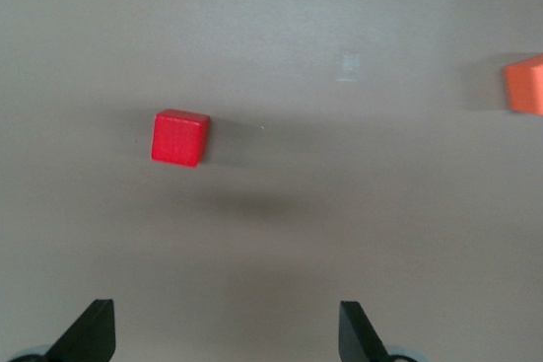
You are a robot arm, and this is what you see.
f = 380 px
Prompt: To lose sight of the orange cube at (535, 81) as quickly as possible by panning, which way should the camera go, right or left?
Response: left

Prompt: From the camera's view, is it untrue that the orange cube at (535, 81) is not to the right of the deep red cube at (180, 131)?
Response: yes

